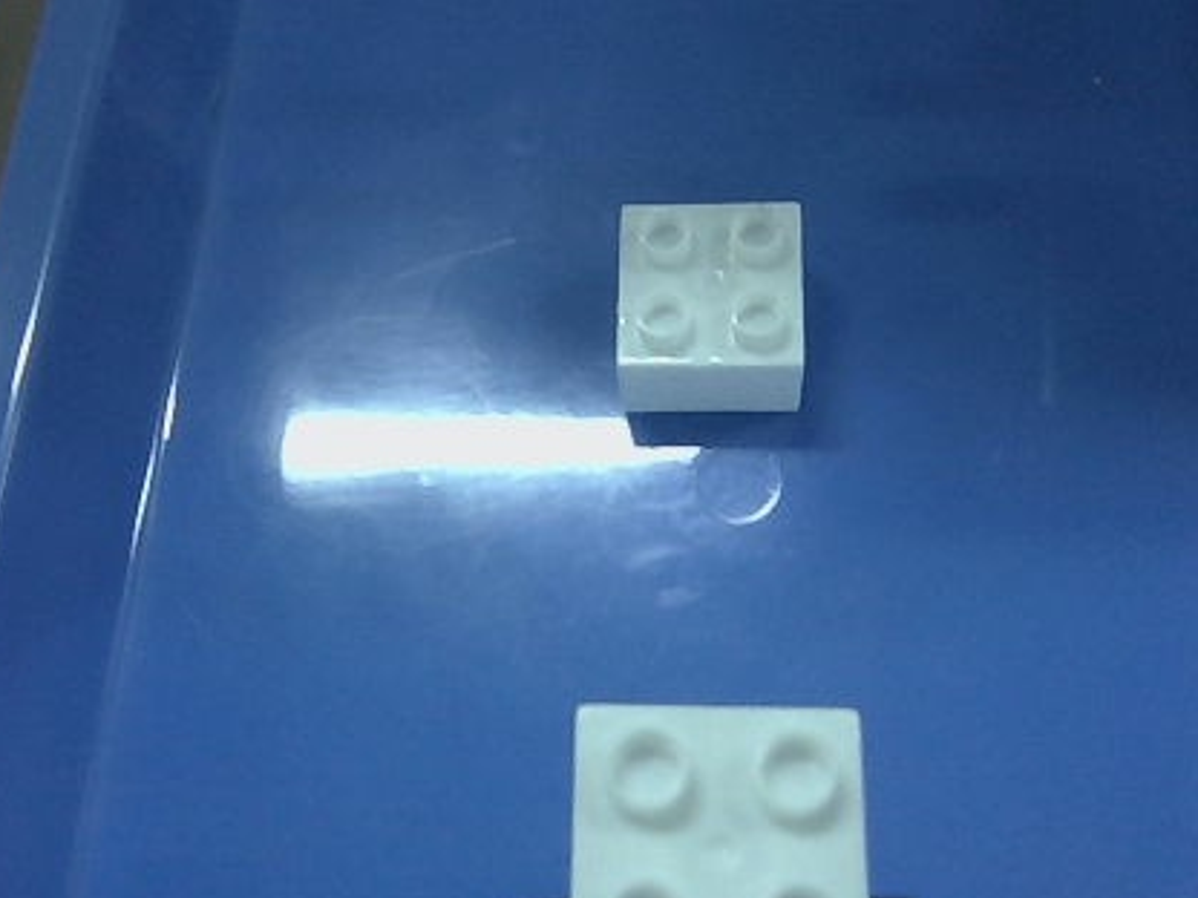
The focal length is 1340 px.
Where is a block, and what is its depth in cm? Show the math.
Position in the image: (718, 885)
Edge pixels: (574, 859), (865, 859)
Apparent span = 865 - 574 = 291 px
Real span: about 3.1 cm
Depth = focal length * real span / apparent span = 1340 * 3.1 / 291 = 14.3 cm
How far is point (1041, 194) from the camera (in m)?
0.253
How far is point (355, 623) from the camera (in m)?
0.235
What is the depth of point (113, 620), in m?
0.238
